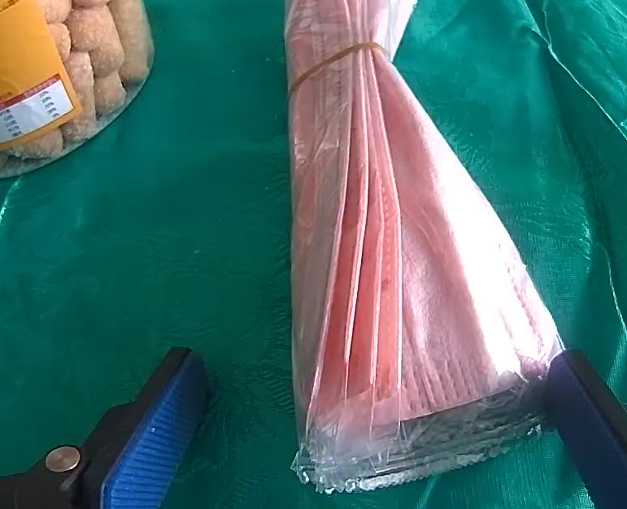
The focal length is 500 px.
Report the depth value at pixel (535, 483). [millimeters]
100 millimeters
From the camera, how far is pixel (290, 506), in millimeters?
105 millimeters
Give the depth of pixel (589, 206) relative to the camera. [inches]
5.6 inches
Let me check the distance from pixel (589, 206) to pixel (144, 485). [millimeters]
144 millimeters
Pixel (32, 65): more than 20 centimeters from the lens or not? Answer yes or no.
no
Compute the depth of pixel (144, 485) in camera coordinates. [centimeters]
8.1 centimeters
